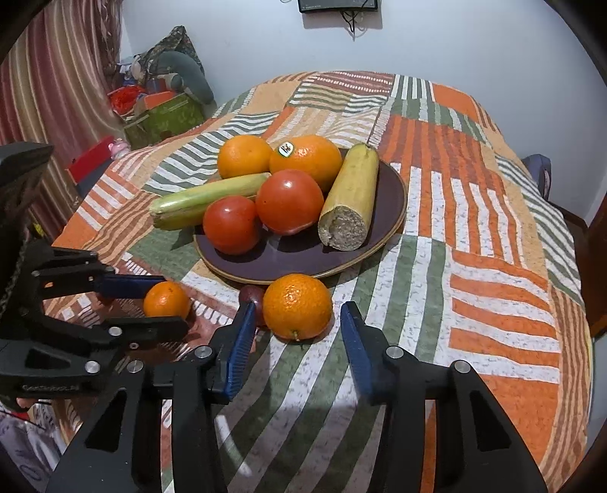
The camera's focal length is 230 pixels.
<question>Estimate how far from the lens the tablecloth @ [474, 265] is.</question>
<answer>0.141 m</answer>
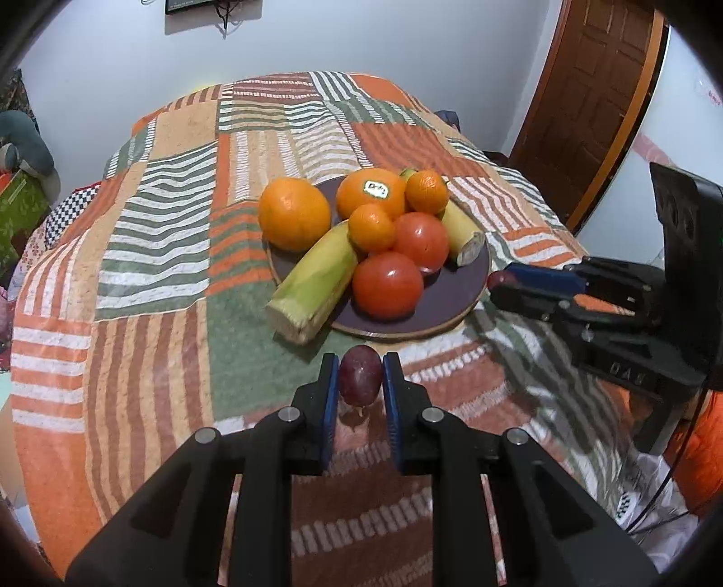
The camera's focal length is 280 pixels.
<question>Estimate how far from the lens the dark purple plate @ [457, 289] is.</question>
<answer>0.214 m</answer>
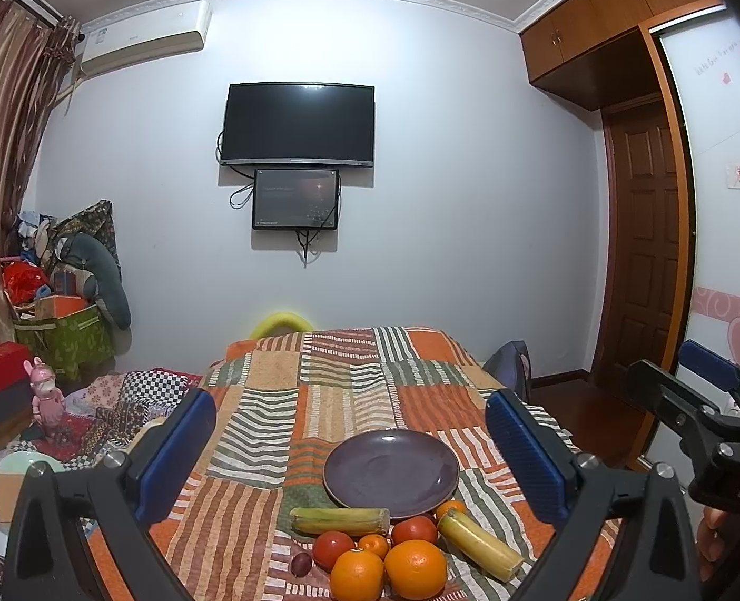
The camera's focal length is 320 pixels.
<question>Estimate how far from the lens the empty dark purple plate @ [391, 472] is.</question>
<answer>0.429 m</answer>
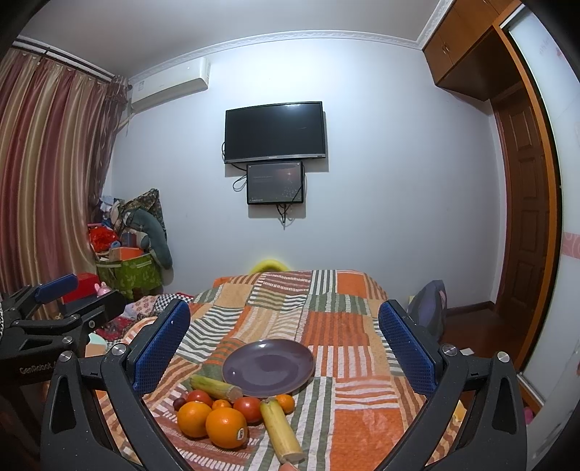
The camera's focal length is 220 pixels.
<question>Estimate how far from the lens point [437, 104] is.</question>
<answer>1.275 m</answer>
